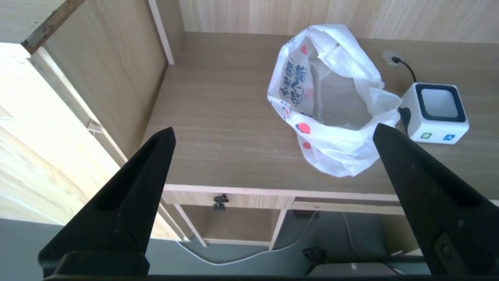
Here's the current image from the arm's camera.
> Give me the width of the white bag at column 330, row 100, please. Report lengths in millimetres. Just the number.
273
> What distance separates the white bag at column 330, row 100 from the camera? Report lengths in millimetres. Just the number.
592
